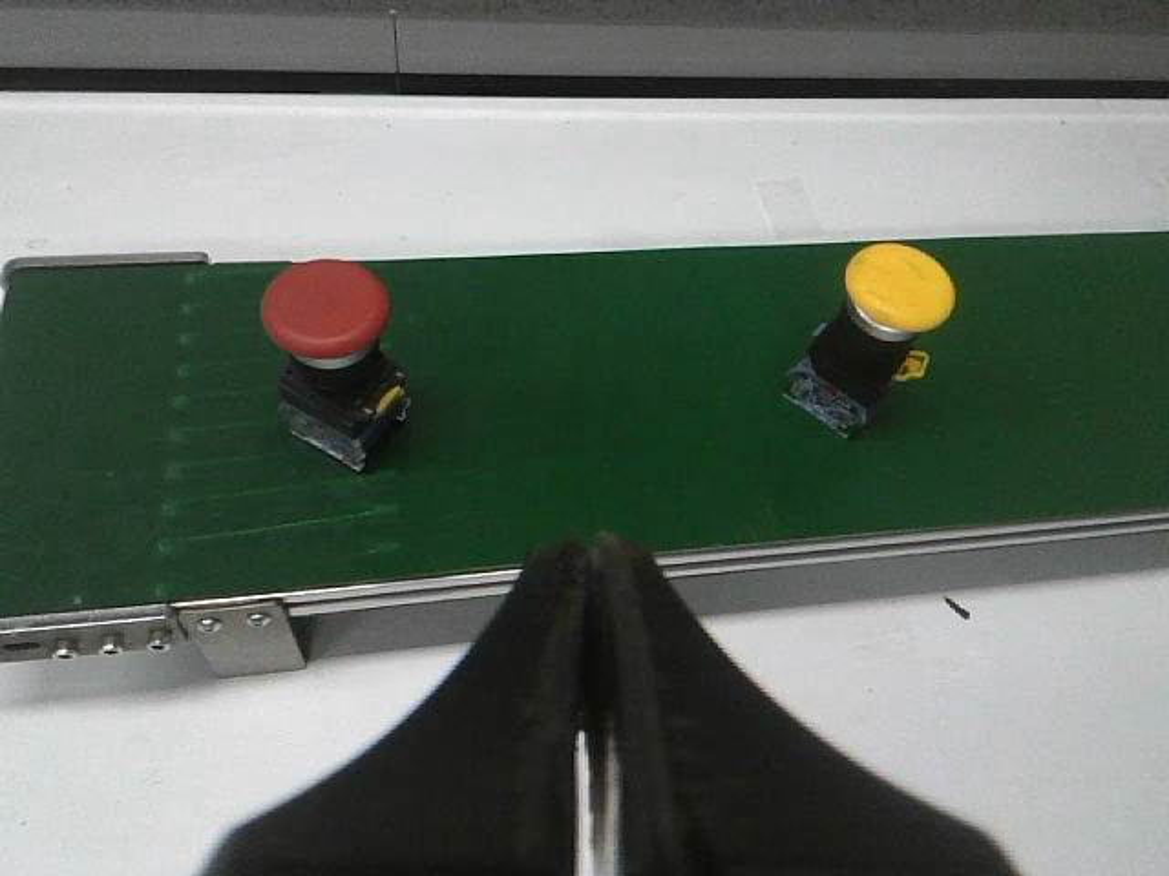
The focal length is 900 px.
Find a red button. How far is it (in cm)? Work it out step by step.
Position in the image: (326, 309)
Endpoints: (262, 309), (389, 309)
Apparent size = 389 - 262 = 127 px
Real size ≈ 3.9 cm
Distance from the camera = focal length · real size / apparent size = 900 · 3.9 / 127 = 27.6 cm
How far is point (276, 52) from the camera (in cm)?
51.9
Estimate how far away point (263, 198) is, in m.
0.489
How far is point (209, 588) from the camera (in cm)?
30.0
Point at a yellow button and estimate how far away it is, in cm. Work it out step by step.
Position in the image: (899, 283)
Endpoints: (845, 269), (955, 305)
Apparent size = √((955 - 845)² + (305 - 269)²) = 116 px
Real size ≈ 3.8 cm
Distance from the camera = focal length · real size / apparent size = 900 · 3.8 / 116 = 29.5 cm
